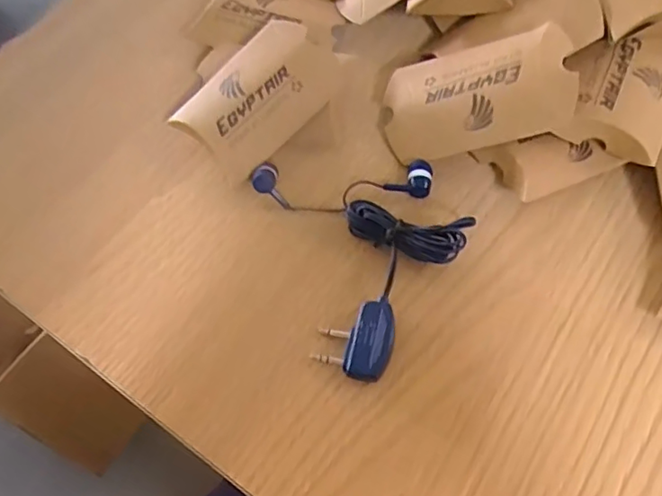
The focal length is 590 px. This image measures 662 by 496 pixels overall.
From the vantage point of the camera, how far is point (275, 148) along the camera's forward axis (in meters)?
0.304

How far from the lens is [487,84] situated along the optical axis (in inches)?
11.33

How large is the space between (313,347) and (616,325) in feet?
0.443

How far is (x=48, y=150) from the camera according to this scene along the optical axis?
1.030 feet

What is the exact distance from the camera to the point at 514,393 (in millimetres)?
250

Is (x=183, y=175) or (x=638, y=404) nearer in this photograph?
(x=638, y=404)

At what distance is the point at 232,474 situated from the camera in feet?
0.786

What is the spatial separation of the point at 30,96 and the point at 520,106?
0.889 ft

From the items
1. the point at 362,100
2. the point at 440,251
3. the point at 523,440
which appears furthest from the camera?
the point at 362,100

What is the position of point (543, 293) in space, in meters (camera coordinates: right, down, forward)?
(0.098, 0.021, 0.269)

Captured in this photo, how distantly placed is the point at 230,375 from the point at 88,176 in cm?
13.7

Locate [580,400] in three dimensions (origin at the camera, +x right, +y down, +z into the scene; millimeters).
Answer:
(105, 64, 246)

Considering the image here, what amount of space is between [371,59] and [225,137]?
0.336 ft

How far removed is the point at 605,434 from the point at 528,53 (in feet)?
0.576

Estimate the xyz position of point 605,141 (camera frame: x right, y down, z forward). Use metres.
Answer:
(0.133, -0.052, 0.285)

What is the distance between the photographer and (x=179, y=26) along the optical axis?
0.355 meters

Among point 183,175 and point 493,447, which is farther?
point 183,175

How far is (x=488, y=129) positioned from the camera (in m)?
0.287

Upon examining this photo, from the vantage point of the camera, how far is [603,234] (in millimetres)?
282

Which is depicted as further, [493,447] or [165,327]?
[165,327]

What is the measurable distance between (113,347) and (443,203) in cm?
17.2

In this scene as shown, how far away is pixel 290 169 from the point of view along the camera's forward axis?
0.996ft

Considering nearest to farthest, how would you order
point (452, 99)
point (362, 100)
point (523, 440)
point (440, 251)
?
1. point (523, 440)
2. point (440, 251)
3. point (452, 99)
4. point (362, 100)
